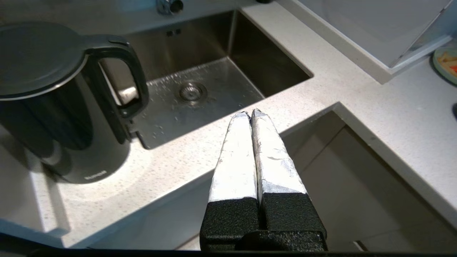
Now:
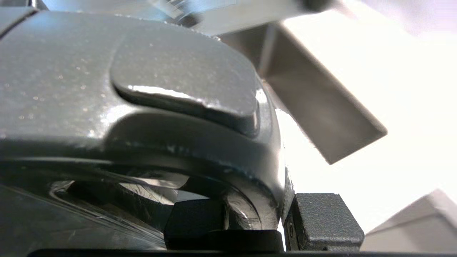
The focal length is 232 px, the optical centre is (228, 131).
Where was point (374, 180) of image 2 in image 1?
[300, 100]
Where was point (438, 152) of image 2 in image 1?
[339, 84]
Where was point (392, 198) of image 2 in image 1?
[310, 109]
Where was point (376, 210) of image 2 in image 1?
[300, 115]
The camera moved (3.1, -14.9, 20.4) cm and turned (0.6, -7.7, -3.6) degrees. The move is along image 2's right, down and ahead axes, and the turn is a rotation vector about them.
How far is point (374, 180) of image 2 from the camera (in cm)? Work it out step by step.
In image 1: (300, 100)
Lens distortion: small
Corrected for the turn = (300, 100) rotated by (-0.6, 7.7, 3.6) degrees = (338, 107)
Shift in y = 107 - 180 = -73 px
Pixels from centre = 107 - 131 = -24 px
Depth = (focal length · move down - pixels from centre · move ahead) / shift = (232 · (-14.9) - (-24) · 20.4) / (-73) = (-3456.8 - (-489.6)) / (-73) = -2967.2 / (-73) = 40.6 cm
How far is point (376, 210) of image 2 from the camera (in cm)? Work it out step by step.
In image 1: (300, 115)
Lens distortion: small
Corrected for the turn = (300, 115) rotated by (-0.6, 7.7, 3.6) degrees = (337, 122)
Shift in y = 122 - 210 = -88 px
Pixels from centre = 122 - 131 = -9 px
Depth = (focal length · move down - pixels from centre · move ahead) / shift = (232 · (-14.9) - (-9) · 20.4) / (-88) = (-3456.8 - (-183.6)) / (-88) = -3273.2 / (-88) = 37.2 cm
